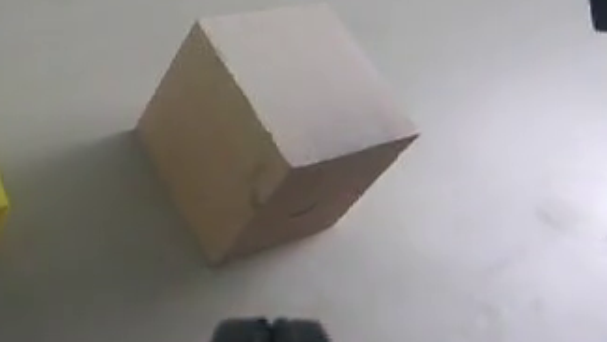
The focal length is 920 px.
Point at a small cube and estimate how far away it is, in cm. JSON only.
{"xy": [269, 124], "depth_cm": 36.7}
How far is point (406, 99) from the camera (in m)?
0.550
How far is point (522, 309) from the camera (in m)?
0.487
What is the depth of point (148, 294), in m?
0.390
